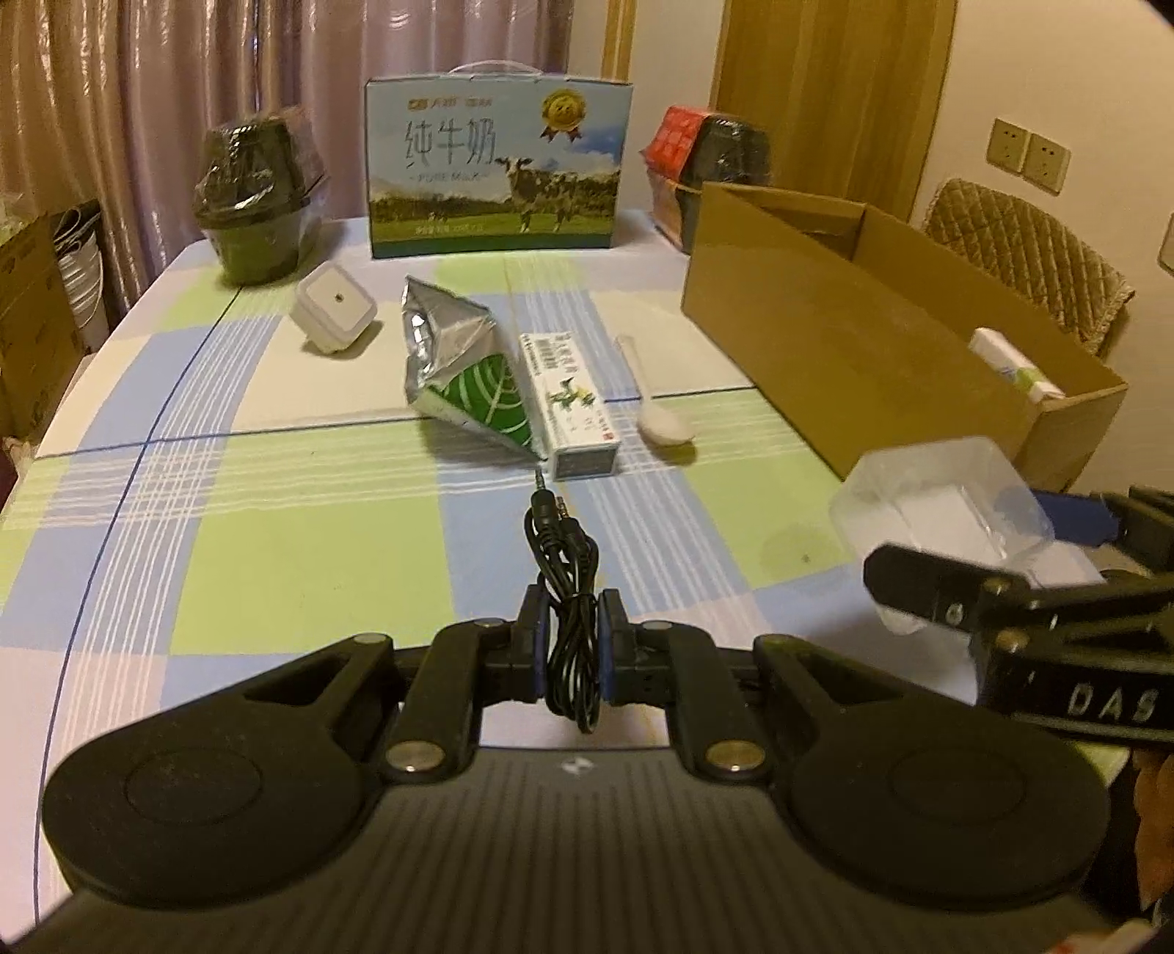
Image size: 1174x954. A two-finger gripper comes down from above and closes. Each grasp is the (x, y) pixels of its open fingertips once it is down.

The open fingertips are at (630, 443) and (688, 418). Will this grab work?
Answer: Yes

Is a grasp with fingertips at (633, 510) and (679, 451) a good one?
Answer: No

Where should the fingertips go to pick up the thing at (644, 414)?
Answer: [[638, 456], [685, 411]]

